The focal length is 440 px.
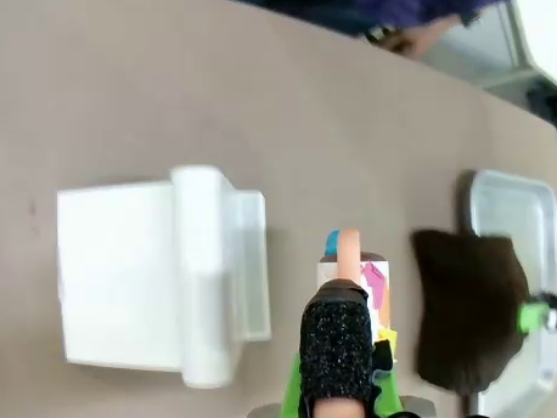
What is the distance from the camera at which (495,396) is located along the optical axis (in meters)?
0.531

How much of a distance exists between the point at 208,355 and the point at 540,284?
635 mm

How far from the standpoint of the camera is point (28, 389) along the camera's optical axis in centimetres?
23.0

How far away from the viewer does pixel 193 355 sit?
21.5 cm

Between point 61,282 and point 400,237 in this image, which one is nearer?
point 61,282

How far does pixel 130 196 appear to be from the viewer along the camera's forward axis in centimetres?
24.6

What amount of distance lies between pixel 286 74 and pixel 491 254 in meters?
0.262

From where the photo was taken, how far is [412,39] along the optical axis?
60.6cm

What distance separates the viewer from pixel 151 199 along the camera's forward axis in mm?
242

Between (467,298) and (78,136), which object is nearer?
(78,136)

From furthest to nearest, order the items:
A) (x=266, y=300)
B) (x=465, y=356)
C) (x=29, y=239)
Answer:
(x=465, y=356) > (x=266, y=300) > (x=29, y=239)

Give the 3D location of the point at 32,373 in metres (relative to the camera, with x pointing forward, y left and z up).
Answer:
(0.233, 0.156, -0.100)

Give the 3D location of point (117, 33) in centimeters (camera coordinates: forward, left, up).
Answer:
(28.6, 11.6, 12.7)

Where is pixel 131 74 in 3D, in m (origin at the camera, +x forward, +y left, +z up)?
(0.292, 0.104, 0.096)

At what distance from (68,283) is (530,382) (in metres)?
0.700

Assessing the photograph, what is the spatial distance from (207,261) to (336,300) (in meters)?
0.116

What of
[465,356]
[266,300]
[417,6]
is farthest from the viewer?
[417,6]

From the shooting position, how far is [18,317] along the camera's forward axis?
0.768 ft

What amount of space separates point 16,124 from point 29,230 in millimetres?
68

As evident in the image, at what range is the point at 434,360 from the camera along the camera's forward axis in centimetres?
41.8

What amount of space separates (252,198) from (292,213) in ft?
0.173

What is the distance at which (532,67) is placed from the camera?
2.849ft
